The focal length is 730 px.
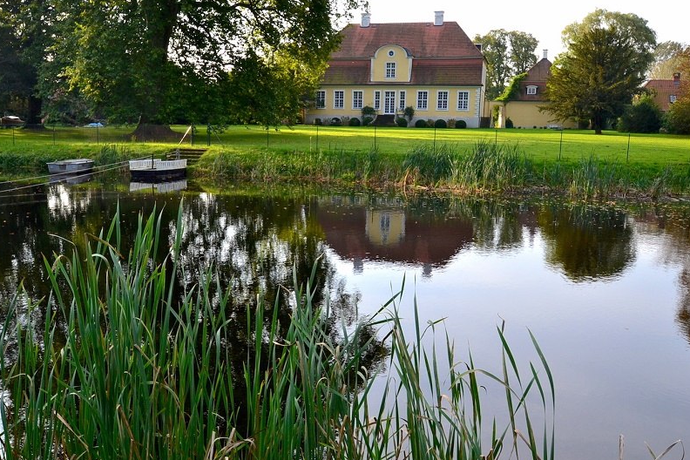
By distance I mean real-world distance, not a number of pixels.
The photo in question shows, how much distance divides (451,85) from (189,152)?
24.6 m

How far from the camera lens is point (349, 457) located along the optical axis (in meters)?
3.24

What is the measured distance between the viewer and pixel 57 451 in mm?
3392

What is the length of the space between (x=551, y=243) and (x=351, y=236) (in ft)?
11.8

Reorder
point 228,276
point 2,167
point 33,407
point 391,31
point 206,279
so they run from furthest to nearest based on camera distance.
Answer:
point 391,31, point 2,167, point 228,276, point 206,279, point 33,407

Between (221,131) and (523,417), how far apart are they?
81.6 ft

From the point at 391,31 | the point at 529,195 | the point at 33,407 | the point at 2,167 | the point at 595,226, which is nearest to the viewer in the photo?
the point at 33,407

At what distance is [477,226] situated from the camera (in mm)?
14850

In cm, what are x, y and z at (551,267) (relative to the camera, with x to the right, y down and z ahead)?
(317, 58, 1125)

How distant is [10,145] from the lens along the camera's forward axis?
26688 millimetres

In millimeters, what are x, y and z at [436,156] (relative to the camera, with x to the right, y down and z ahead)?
(2497, -2020, 20125)

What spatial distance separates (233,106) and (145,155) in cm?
559

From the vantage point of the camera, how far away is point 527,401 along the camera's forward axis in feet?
20.1

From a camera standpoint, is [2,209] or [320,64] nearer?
[2,209]

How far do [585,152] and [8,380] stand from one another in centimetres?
2269

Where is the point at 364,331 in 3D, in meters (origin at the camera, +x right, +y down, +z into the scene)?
(0.20, 1.03, 7.40)

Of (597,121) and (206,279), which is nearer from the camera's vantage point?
(206,279)

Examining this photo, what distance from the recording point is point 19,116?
186ft

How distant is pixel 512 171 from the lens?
1965 centimetres

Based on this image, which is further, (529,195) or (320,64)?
(320,64)

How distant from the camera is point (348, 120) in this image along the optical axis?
151 feet

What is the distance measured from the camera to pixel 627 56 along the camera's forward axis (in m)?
39.8

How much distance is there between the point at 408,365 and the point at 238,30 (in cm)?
2754
